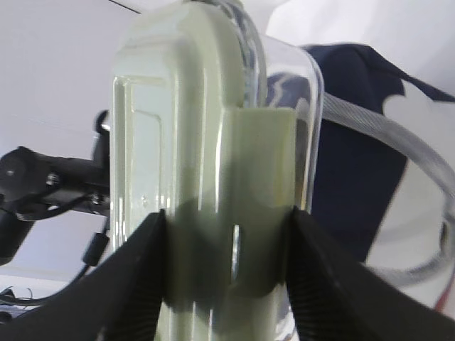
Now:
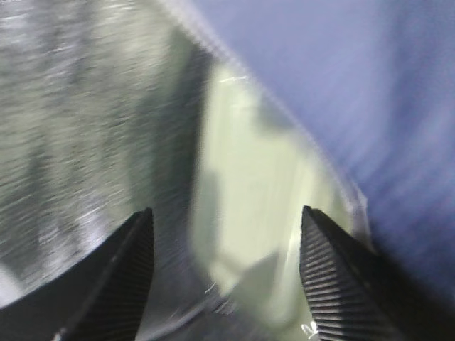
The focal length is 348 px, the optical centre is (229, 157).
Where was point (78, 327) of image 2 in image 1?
on the gripper
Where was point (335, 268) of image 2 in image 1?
on the gripper
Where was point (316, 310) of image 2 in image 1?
on the gripper
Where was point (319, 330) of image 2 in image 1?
on the gripper
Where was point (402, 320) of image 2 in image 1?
on the gripper
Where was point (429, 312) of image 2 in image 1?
on the gripper
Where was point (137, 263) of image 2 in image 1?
on the gripper
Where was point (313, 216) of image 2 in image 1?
on the gripper
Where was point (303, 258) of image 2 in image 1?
on the gripper
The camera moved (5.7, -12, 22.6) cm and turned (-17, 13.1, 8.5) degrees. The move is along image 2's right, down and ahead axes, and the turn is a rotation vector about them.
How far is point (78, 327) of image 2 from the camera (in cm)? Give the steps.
Same point in image 1: it moves with the camera, so can't triangulate
Depth by eye ≈ 6.0 cm
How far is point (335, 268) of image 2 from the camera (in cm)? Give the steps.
Same point in image 1: it moves with the camera, so can't triangulate
Depth by eye ≈ 8.7 cm
